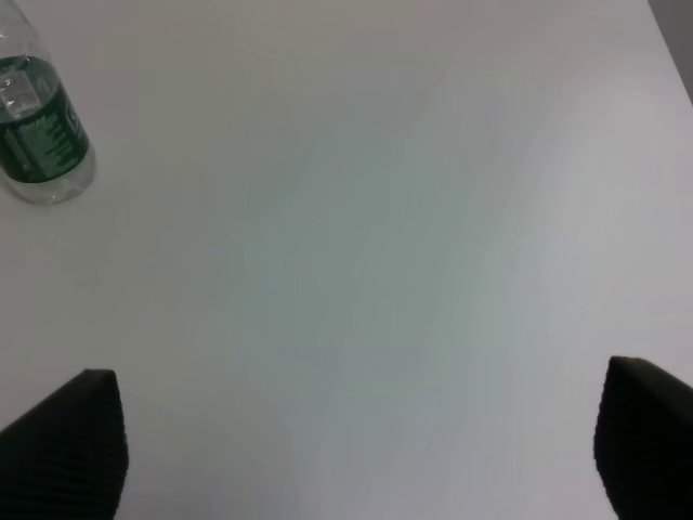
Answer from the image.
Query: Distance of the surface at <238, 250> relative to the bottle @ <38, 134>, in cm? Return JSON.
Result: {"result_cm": 12.3}
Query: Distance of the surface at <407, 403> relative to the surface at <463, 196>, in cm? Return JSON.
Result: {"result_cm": 15.1}
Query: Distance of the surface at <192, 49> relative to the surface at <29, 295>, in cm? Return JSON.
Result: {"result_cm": 22.7}
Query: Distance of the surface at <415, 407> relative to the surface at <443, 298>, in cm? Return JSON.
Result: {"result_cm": 7.2}
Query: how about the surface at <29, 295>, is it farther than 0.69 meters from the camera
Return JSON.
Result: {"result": false}
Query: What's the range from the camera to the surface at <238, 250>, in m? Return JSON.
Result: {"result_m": 0.393}
